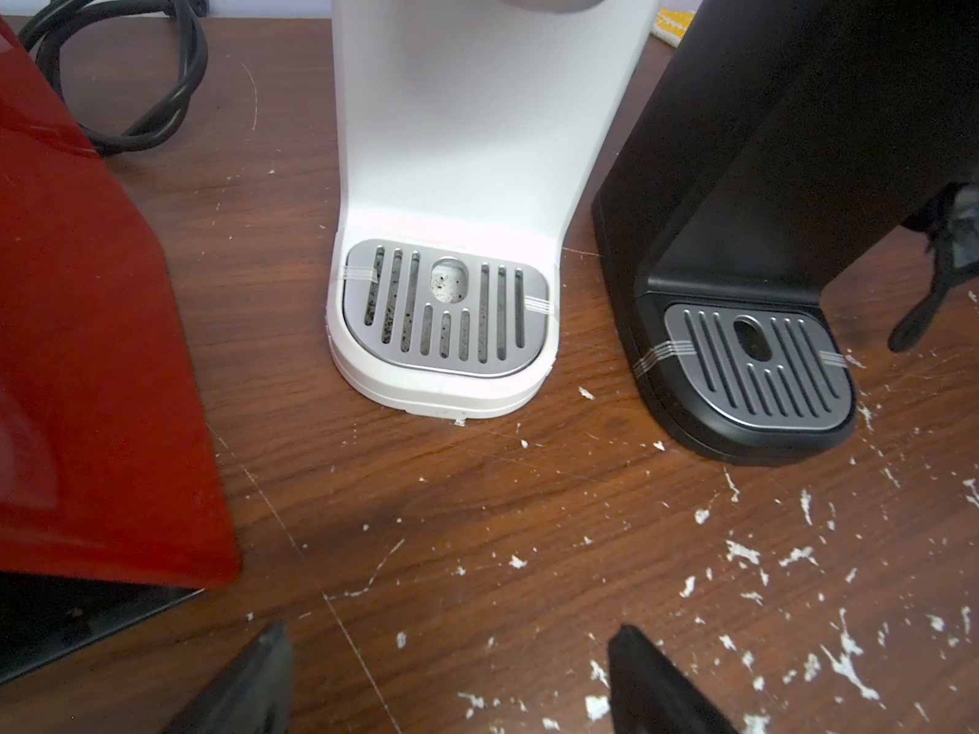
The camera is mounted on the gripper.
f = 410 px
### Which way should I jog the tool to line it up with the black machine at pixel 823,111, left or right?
right

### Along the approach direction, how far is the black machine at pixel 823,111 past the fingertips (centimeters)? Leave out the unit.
13

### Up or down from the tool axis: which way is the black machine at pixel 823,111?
up

